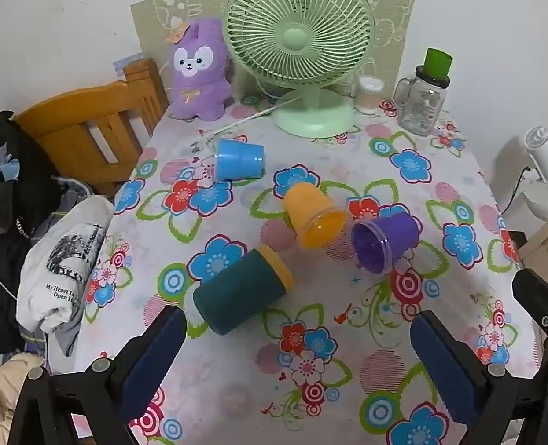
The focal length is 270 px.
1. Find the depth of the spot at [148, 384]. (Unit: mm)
75
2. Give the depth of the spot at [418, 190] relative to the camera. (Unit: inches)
16.2
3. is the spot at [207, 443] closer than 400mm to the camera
Yes.
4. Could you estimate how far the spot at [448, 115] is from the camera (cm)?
53.9
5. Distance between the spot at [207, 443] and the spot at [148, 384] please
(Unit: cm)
25.8
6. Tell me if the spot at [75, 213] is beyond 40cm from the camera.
Yes.
